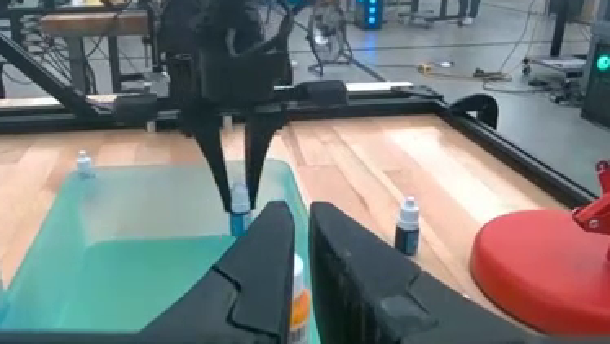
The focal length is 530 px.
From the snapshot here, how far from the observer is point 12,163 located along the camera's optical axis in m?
0.607

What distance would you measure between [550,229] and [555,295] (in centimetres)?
9.1

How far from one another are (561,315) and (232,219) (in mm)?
244

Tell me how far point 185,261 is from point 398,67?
3590 millimetres

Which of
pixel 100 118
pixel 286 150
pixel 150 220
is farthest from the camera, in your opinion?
pixel 100 118

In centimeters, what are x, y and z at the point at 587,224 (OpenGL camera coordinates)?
(19.4, -3.6, -38.8)

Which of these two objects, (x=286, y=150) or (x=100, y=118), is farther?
(x=100, y=118)

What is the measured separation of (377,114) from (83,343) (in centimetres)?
79.8

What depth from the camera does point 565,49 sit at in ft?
14.639

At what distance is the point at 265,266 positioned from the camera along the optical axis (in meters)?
0.077

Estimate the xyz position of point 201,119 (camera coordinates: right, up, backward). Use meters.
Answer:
(-0.079, 0.040, -0.393)

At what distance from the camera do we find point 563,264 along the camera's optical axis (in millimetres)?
404

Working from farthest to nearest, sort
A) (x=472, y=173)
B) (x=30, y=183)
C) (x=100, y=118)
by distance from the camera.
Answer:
1. (x=100, y=118)
2. (x=472, y=173)
3. (x=30, y=183)

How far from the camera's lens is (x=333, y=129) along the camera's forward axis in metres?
0.752

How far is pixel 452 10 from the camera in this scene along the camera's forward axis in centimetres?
478.5

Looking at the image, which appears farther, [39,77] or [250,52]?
[39,77]

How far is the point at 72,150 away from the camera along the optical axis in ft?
2.140

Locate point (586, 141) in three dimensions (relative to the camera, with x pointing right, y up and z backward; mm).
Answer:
(1619, 184, -3239)

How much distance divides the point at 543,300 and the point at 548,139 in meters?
3.149

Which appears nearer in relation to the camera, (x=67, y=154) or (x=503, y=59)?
(x=67, y=154)

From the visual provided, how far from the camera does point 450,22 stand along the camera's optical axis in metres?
4.864

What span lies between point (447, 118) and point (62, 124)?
0.553 metres

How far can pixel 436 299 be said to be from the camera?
7.1 cm
